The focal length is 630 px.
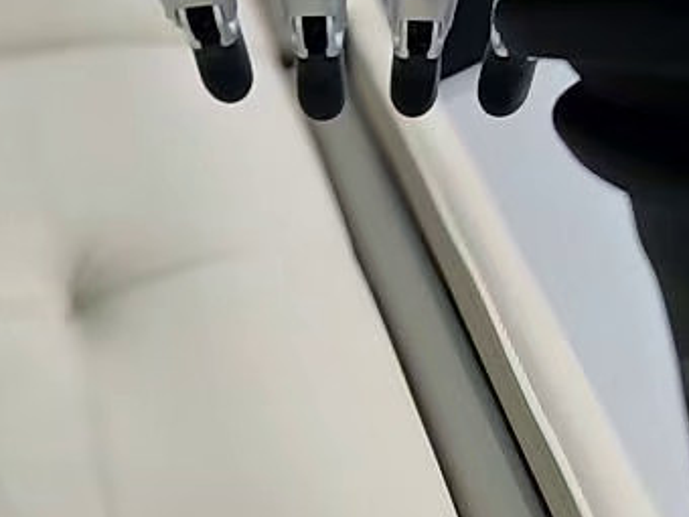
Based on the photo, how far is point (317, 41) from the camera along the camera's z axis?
0.177 metres

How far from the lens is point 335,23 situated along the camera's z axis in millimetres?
172

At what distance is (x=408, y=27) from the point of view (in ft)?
0.546

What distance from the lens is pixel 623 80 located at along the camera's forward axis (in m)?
0.063

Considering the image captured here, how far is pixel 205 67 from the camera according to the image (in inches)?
6.80

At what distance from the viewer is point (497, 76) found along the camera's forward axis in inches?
6.81

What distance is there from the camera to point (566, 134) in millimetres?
74
